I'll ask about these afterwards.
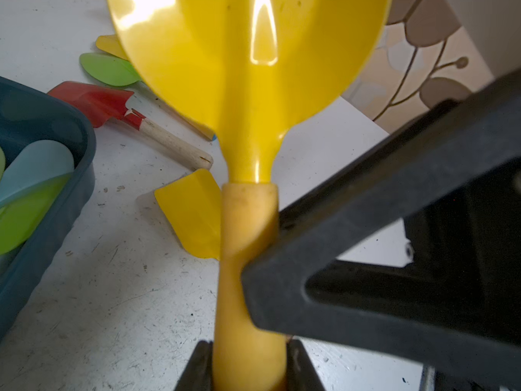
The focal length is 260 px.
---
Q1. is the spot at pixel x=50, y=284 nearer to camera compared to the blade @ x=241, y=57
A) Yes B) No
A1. B) No

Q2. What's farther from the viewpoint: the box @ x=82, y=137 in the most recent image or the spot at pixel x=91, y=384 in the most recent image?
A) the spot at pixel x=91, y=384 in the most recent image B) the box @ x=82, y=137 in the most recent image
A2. B) the box @ x=82, y=137 in the most recent image

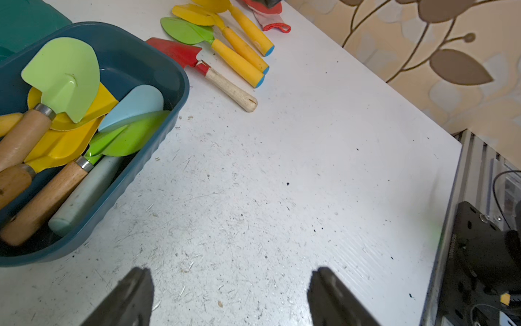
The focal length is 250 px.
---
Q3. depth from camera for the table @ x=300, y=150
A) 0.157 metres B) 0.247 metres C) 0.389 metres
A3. C) 0.389 metres

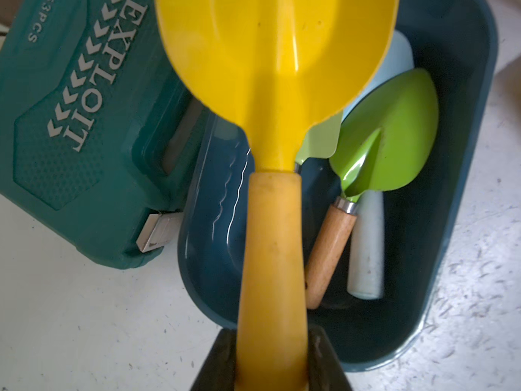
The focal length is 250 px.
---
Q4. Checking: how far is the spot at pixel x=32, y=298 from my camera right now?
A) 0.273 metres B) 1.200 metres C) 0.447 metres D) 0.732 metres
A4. A) 0.273 metres

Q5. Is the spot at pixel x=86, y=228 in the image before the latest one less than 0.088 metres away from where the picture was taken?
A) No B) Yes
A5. A) No

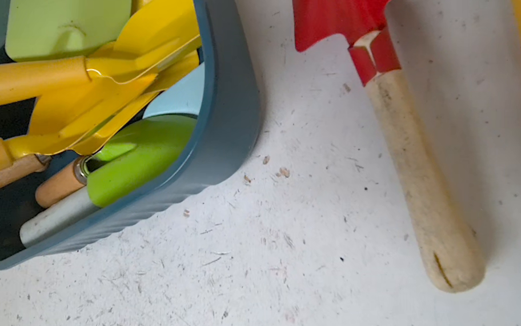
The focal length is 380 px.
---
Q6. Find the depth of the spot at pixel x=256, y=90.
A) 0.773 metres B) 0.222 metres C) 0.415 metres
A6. B) 0.222 metres

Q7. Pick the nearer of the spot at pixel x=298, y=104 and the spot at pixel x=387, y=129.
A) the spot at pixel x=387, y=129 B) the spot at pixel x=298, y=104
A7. A) the spot at pixel x=387, y=129

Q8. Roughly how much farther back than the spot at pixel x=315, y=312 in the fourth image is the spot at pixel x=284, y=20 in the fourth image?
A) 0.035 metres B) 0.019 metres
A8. A) 0.035 metres

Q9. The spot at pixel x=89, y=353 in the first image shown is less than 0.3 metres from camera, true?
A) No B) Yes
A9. B) Yes

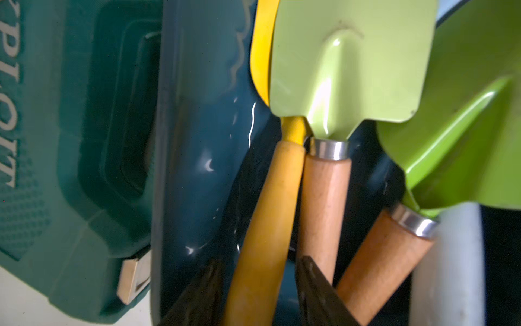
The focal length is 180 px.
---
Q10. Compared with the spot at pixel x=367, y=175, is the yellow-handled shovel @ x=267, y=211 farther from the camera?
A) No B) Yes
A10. A) No

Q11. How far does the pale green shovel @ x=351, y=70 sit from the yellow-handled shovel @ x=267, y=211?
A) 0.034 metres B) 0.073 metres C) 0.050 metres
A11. B) 0.073 metres

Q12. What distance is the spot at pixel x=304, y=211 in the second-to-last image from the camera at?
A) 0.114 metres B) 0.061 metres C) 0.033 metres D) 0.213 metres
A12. D) 0.213 metres

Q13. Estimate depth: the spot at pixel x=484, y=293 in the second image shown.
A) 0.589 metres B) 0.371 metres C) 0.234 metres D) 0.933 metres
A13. B) 0.371 metres

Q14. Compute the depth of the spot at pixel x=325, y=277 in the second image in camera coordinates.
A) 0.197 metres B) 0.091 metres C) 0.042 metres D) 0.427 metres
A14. B) 0.091 metres

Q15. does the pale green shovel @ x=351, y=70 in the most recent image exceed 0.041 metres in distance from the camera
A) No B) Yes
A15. B) Yes

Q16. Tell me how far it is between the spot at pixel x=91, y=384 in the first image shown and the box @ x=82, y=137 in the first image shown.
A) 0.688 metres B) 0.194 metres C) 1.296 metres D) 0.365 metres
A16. B) 0.194 metres

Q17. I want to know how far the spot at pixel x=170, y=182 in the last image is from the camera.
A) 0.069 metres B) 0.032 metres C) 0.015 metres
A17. A) 0.069 metres

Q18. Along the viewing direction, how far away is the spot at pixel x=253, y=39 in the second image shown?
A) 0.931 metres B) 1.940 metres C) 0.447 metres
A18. C) 0.447 metres

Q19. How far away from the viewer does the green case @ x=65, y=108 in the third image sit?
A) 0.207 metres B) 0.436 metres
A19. A) 0.207 metres

